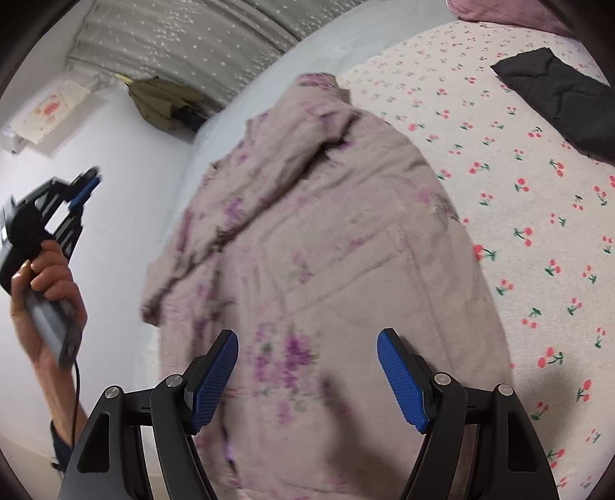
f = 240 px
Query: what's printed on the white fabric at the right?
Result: small red cherries with green stems
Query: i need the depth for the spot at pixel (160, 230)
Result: Around 156.8 cm
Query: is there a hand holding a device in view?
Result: yes, on the left
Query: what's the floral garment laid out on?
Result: a bed with a printed sheet
